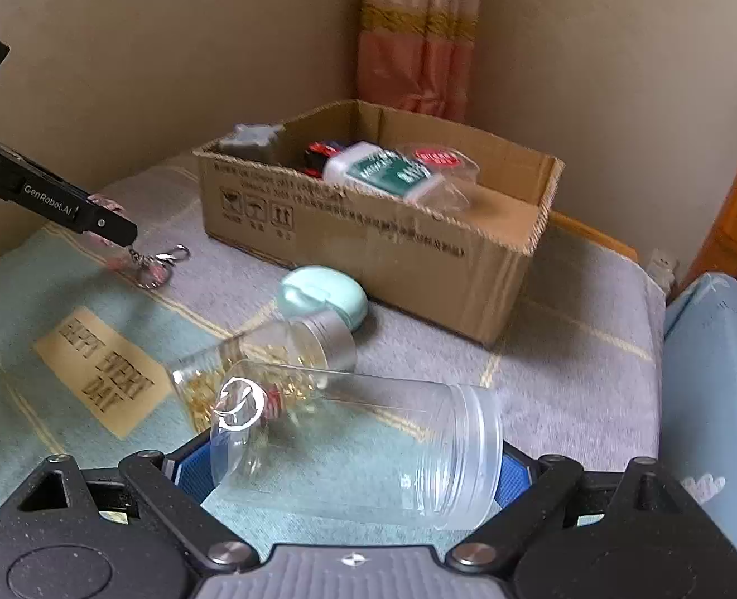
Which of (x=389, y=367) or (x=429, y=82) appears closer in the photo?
(x=389, y=367)

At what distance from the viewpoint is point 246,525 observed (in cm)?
16.6

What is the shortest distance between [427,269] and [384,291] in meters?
0.039

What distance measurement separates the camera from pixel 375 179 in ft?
1.040

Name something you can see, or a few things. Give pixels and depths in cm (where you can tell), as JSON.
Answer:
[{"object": "case", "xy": [323, 297]}, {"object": "box", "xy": [367, 244], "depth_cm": 26.6}]

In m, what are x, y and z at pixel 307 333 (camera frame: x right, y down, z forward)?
(-0.031, 0.017, 0.207)

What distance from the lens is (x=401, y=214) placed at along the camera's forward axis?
0.792 feet

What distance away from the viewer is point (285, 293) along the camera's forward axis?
0.266m

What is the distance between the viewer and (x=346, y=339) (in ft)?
0.698

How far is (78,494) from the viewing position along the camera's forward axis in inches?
2.41

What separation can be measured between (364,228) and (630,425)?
0.732 feet

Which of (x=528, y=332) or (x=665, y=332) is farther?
(x=665, y=332)

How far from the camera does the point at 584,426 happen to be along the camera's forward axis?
0.229m

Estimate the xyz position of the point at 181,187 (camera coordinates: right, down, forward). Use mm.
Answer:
(-197, -122, 400)

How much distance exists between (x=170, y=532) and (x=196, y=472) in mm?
45

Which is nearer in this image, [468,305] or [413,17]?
[468,305]

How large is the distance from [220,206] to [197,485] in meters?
0.254

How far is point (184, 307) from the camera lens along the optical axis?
0.271 metres
